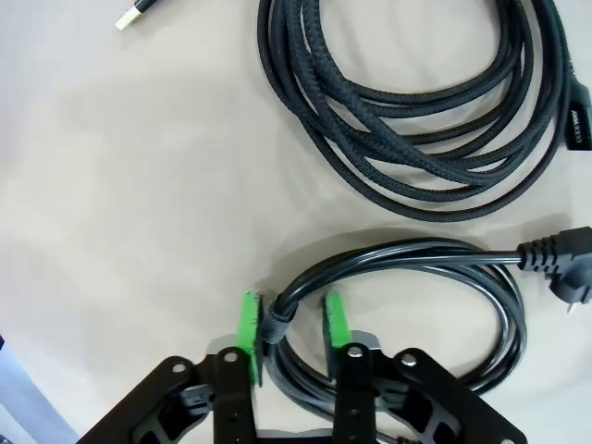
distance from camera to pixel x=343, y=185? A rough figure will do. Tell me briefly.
Estimated at 14 centimeters.
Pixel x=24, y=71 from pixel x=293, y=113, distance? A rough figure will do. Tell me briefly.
Estimated: 14 centimeters.
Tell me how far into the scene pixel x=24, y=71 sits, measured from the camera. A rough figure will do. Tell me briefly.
Depth: 12 centimeters.
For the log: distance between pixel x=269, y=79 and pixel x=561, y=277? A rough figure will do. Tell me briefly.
The distance is about 16 centimeters.
